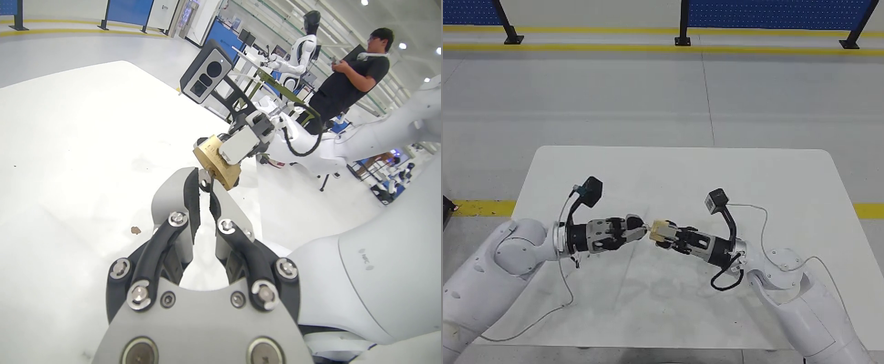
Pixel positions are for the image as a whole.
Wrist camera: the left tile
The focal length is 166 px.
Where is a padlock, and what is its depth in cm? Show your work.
Position in the image: (215, 162)
Edge pixels: (203, 142), (234, 184)
Size in the image = √((234 - 203)² + (184 - 142)²) = 52 px
Real size ≈ 4.5 cm
Distance from the camera = focal length × real size / size in the image = 166 × 4.5 / 52 = 14.4 cm
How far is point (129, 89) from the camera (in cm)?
46.4
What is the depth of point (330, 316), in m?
0.28
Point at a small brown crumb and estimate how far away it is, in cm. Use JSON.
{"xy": [135, 229], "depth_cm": 23.9}
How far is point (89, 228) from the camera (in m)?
0.21
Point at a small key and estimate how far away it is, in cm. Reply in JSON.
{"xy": [207, 179], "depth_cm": 13.0}
